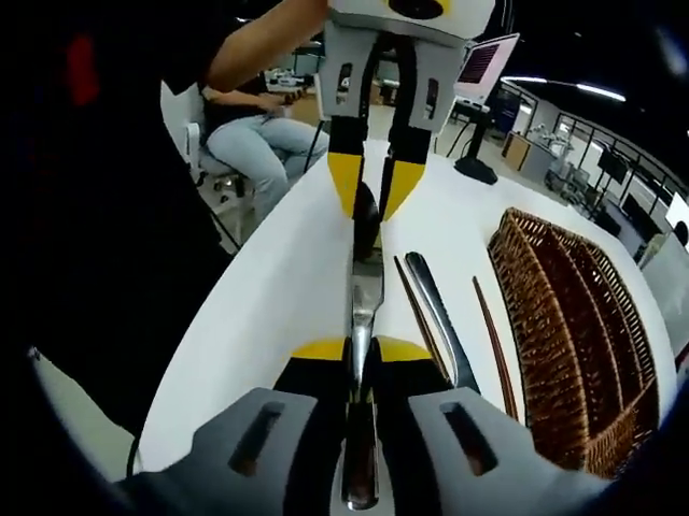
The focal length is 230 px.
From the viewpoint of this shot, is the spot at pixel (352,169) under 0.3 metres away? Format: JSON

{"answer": true}

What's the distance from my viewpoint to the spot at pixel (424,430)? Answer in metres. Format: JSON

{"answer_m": 0.042}

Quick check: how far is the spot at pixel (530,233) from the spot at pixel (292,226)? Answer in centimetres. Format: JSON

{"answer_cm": 27.2}

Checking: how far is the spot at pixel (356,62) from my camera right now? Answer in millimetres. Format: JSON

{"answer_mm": 94}

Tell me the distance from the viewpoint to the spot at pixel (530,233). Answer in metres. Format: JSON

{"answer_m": 0.218}

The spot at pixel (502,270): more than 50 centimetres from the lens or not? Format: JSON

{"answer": false}

